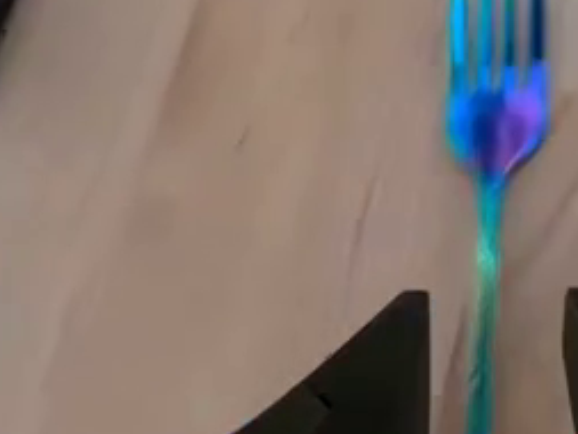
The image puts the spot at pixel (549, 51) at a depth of 170 mm.
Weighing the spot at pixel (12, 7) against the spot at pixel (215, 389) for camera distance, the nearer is the spot at pixel (215, 389).
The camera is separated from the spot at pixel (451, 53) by 175 mm.
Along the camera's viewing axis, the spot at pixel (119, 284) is 193 mm out.
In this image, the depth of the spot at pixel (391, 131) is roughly 179 mm.
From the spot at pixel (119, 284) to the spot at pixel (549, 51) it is 119 mm.
